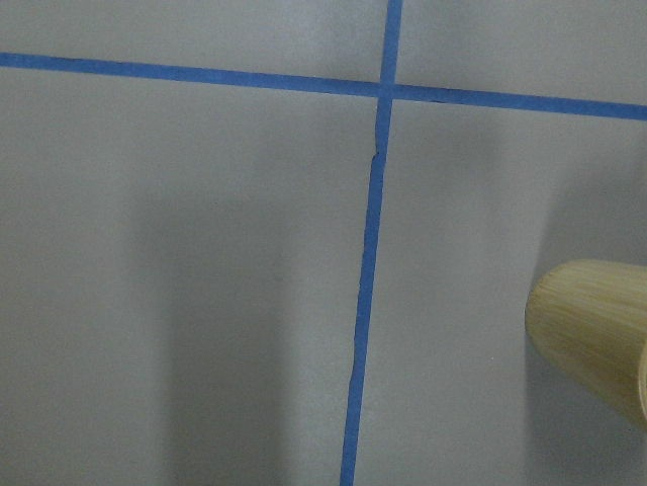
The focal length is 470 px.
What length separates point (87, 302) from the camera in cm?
34.2

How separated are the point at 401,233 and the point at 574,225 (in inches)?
4.71

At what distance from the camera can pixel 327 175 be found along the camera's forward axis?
330 millimetres

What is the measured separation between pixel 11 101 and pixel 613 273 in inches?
16.27

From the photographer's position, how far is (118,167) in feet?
1.099

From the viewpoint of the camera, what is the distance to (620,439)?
333mm

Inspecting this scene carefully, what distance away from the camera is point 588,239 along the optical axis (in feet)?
1.066

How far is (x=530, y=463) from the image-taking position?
1.104 ft

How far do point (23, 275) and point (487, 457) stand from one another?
363mm

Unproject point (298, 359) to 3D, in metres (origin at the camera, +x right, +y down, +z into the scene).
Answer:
(-0.019, 0.086, 0.338)

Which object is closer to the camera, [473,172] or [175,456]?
[473,172]

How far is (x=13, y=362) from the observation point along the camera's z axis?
347 millimetres

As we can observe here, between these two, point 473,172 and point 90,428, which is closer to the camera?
point 473,172

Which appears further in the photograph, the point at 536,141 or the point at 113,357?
the point at 113,357

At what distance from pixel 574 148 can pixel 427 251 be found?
123 millimetres

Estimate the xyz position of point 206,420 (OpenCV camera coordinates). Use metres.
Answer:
(-0.087, 0.132, 0.344)

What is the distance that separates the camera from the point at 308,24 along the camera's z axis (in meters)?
0.324

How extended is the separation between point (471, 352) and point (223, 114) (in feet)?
0.799

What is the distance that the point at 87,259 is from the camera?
340mm

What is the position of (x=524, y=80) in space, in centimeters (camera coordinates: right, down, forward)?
(13.7, -11.0, 32.1)

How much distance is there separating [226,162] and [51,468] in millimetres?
266
